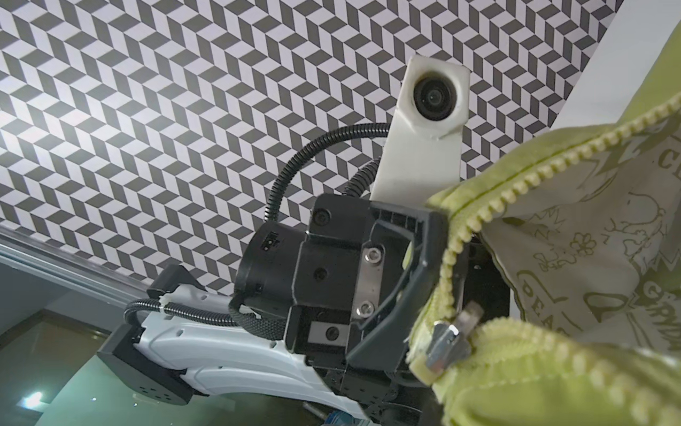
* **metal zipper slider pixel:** (447,336)
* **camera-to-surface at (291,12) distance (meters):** 0.548
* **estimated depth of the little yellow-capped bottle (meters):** no little yellow-capped bottle visible
